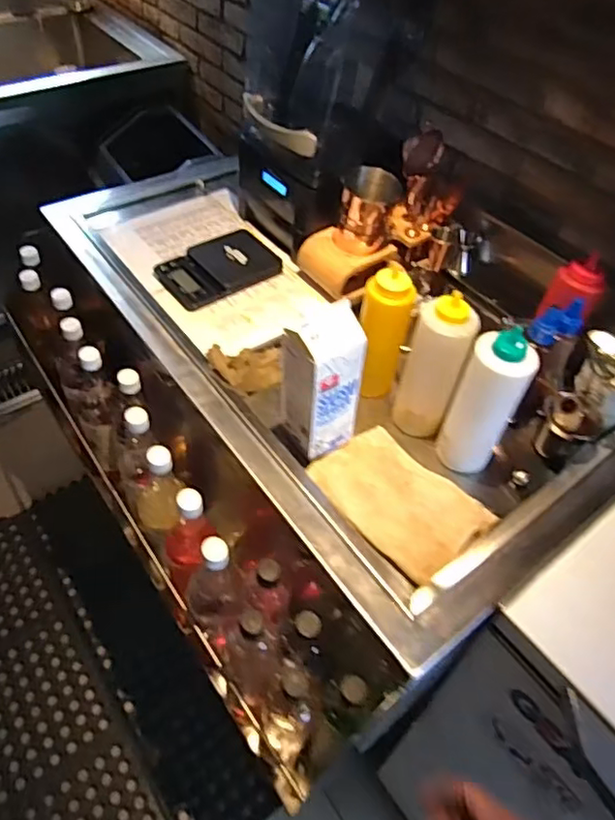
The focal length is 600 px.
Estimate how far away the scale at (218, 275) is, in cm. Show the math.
Opposite edges: (165, 289), (268, 246)
Real size ≈ 19.1 cm
Apparent size = √((268 - 165)² + (289 - 246)²) = 112 px
Distance = focal length × real size / apparent size = 600 × 19.1 / 112 = 102.3 cm
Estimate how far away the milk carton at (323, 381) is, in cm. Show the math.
Opposite edges: (323, 305), (323, 456)
Real size ≈ 19.1 cm
Apparent size = 456 - 305 = 151 px
Distance = focal length × real size / apparent size = 600 × 19.1 / 151 = 75.9 cm
